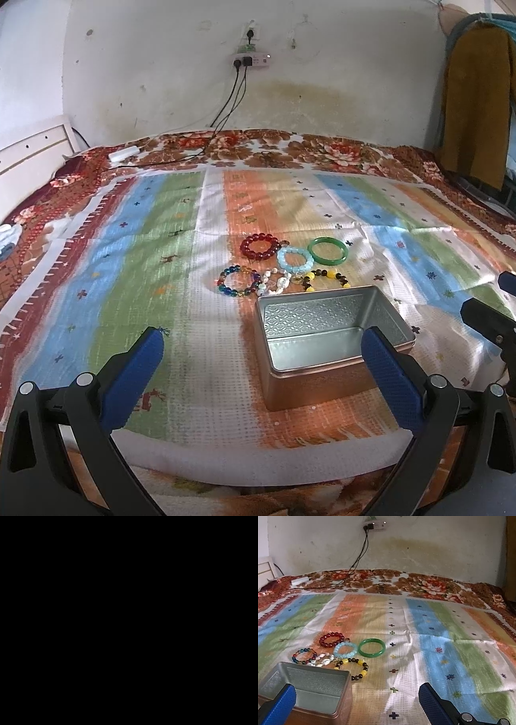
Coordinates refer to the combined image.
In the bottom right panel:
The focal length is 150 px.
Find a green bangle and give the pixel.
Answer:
(372, 651)

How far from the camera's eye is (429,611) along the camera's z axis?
0.70 m

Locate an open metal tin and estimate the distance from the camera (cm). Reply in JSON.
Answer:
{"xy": [310, 695], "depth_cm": 23.8}

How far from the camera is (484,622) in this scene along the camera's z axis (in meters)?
0.69

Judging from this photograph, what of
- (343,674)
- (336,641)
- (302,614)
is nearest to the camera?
(343,674)

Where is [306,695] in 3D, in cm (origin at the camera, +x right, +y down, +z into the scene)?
(-14.9, 14.0, 23.5)

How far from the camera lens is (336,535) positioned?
1033 mm

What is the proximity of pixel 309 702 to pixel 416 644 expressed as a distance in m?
0.32

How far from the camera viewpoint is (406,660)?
36.6 centimetres

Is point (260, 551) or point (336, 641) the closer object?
point (336, 641)

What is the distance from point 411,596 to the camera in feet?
2.90

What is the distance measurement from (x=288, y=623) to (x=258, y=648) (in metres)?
0.17

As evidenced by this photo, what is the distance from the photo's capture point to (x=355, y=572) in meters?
1.14

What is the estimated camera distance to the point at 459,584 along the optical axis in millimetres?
1072

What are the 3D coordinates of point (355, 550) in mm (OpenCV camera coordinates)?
(-216, -549, 1090)

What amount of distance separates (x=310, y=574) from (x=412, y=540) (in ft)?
2.79

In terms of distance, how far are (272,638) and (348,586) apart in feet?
2.09

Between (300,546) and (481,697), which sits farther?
(300,546)

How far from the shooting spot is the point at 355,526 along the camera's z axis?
3.299ft
